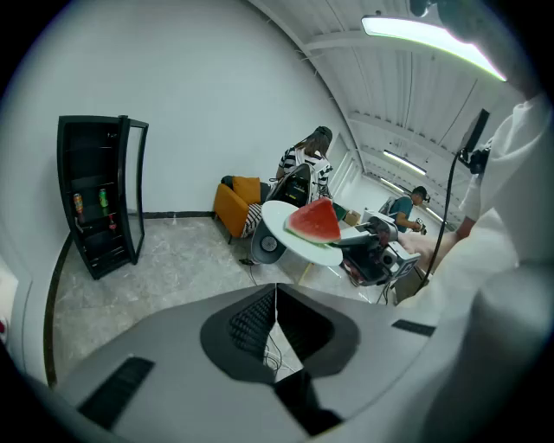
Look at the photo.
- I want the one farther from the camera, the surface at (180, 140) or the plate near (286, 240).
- The farther one is the surface at (180, 140).
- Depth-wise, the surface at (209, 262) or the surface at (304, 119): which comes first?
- That's the surface at (209, 262).
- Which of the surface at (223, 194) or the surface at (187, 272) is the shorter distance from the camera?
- The surface at (187, 272) is closest.
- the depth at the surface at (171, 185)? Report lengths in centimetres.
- It's 122.0 centimeters away.
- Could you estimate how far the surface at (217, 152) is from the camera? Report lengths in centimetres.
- The camera is 135.2 centimeters from the surface at (217, 152).
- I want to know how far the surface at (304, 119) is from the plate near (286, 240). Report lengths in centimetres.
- I get 234.3 centimeters.
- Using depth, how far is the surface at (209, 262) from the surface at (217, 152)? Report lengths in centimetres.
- About 122.7 centimeters, straight-line.
